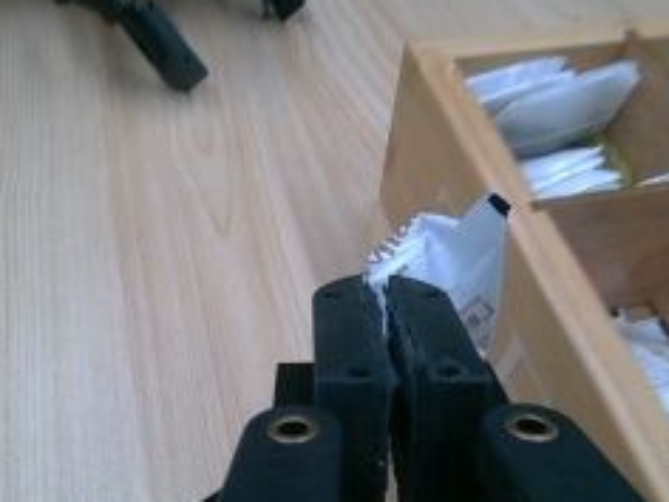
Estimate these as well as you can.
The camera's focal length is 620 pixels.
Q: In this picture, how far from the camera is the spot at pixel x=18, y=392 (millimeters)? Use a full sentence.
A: Seen from the camera, the spot at pixel x=18, y=392 lies at a depth of 202 millimetres.
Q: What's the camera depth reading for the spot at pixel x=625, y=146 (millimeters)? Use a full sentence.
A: The image puts the spot at pixel x=625, y=146 at a depth of 227 millimetres.
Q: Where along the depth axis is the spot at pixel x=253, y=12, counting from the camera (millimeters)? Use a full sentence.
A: From where the picture was taken, the spot at pixel x=253, y=12 is about 353 millimetres away.
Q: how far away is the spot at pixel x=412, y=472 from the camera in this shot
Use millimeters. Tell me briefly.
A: The depth of the spot at pixel x=412, y=472 is 78 millimetres.
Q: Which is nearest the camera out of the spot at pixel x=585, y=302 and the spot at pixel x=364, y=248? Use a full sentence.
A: Between the spot at pixel x=364, y=248 and the spot at pixel x=585, y=302, the nearer to the camera turns out to be the spot at pixel x=585, y=302.
